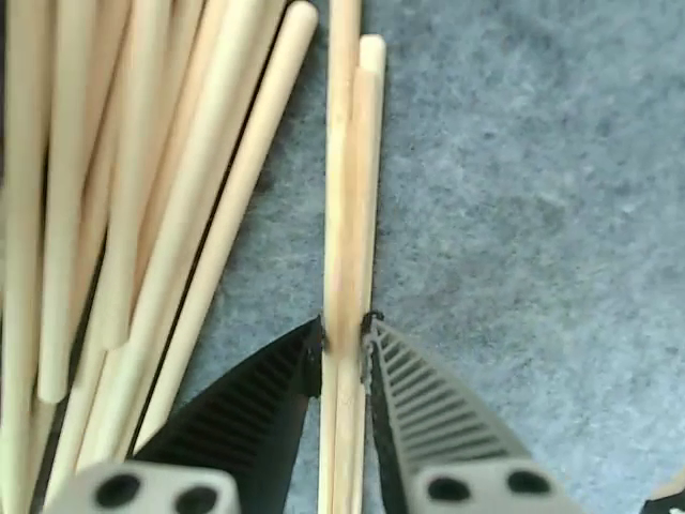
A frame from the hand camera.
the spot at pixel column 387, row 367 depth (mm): 107
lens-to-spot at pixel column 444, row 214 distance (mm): 113
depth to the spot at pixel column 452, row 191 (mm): 110
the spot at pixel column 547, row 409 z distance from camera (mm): 154
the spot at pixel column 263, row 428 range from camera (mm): 92
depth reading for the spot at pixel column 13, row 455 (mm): 128
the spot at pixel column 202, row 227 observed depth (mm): 105
